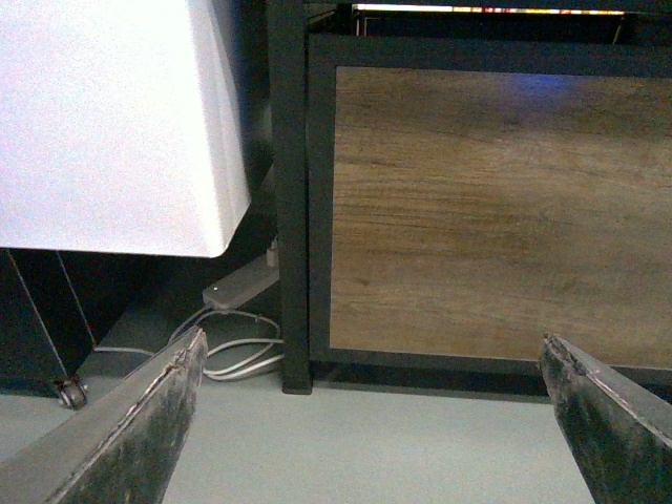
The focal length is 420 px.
Prompt: Please identify which of the spot at column 323, row 377 and the spot at column 520, row 278 is nearest the camera.
Response: spot at column 520, row 278

Prompt: Which of the spot at column 495, row 125 and the spot at column 360, row 210 is at the greater distance from the camera?
Response: spot at column 360, row 210

Prompt: Measured from the camera, is the spot at column 268, row 408 farther than the panel near column 494, row 200? Yes or no?
Response: yes

Prompt: camera-to-spot at column 354, row 255 minus camera-to-spot at column 614, row 428 in cm? Number only.
Response: 46.3

Prompt: What's the spatial distance between the spot at column 520, row 278 and the spot at column 614, row 428 in cm? Number only.
Response: 49.6

